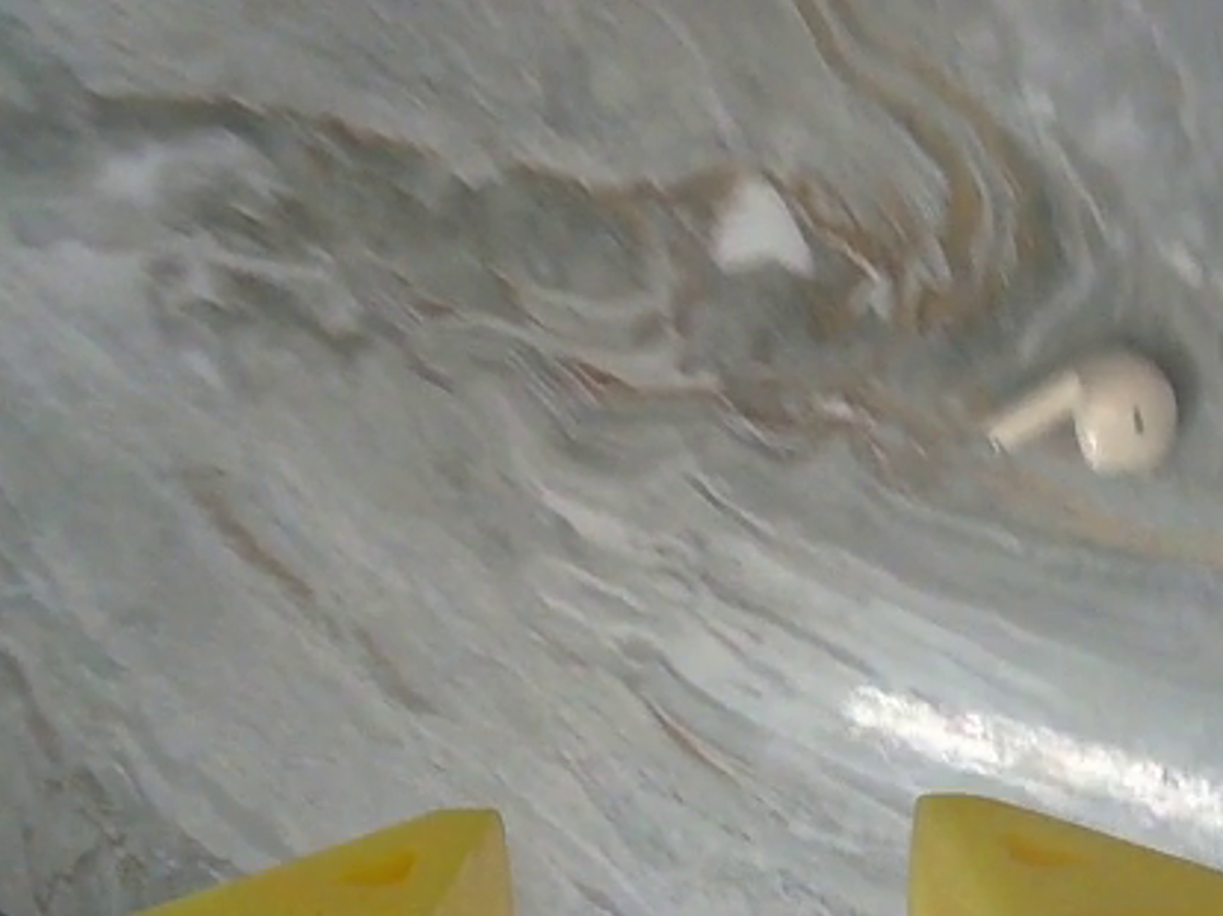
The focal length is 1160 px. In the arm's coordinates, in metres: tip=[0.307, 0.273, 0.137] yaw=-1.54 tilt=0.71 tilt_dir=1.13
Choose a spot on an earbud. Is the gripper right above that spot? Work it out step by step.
Earbud: at (1118, 397)
Where the gripper would land: (1155, 549)
Offset right in the picture ~ -0.002 m
Offset up in the picture ~ 0.026 m
Picture right, in the arm's axes = (cos(yaw), sin(yaw)) = (cos(-1.54), sin(-1.54)) = (0.031, -1.000)
Picture up, in the arm's axes = (-sin(yaw), cos(yaw)) = (1.000, 0.031)
Move = offset right * picture right + offset up * picture up = -0.002 * (0.031, -1.000) + 0.026 * (1.000, 0.031) = (0.026, 0.003) m
Target = tip + move = (0.307, 0.273) + (0.026, 0.003) = (0.333, 0.276) m
Distance to move = sqrt(0.026**2 + 0.003**2) = 0.026 m
Lined up (within 0.02 m)? 0.026 >= 0.02, so no
